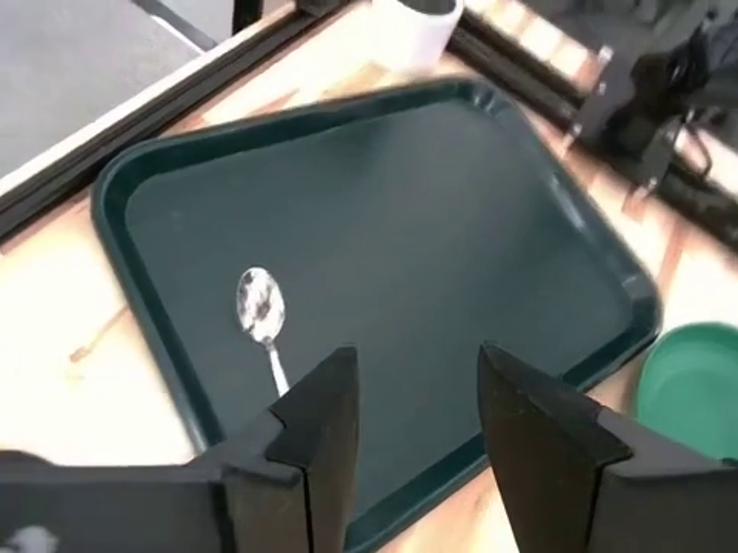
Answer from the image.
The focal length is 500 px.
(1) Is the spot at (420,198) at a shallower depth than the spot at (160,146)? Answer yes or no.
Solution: No
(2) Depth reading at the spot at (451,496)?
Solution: 362mm
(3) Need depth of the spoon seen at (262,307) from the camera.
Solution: 371mm
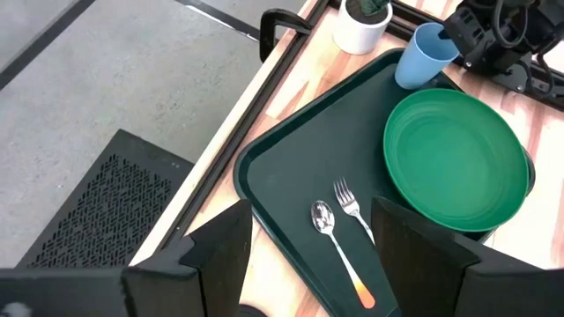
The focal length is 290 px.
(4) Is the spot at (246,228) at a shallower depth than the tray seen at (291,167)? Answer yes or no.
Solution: Yes
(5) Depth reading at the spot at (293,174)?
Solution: 471mm
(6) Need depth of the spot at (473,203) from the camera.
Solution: 470mm
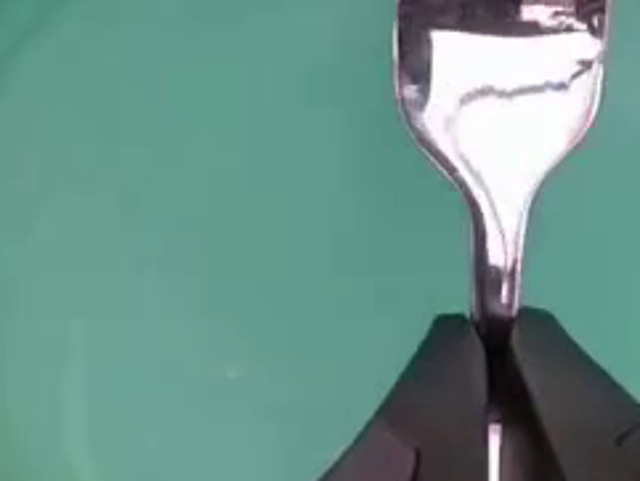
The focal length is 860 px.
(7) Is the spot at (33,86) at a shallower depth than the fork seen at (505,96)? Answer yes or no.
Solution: No
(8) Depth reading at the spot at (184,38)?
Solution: 169mm
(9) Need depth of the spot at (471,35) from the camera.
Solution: 105mm
